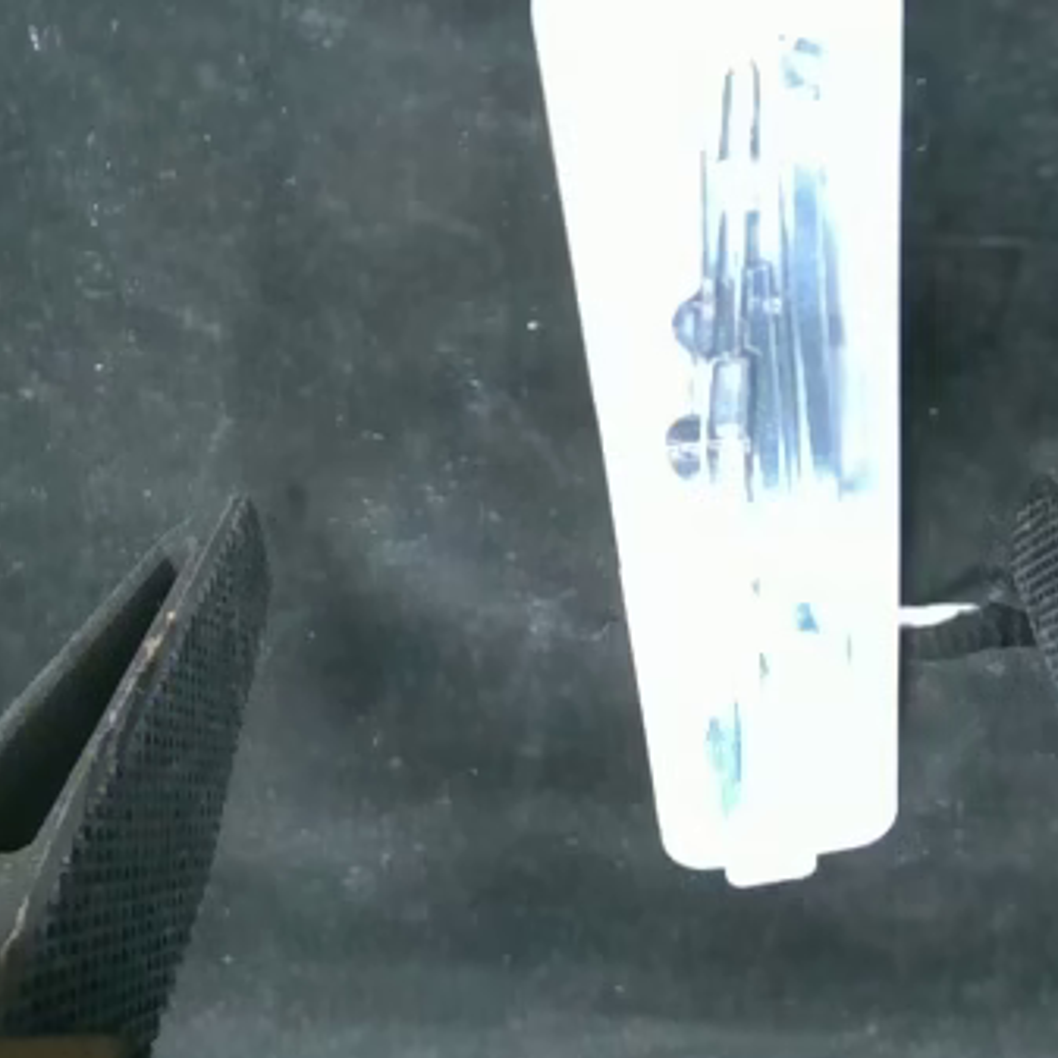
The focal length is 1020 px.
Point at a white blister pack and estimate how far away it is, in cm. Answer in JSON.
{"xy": [720, 98], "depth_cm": 10.2}
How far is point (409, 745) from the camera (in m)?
0.154
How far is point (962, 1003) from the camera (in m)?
0.195
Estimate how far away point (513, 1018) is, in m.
0.189
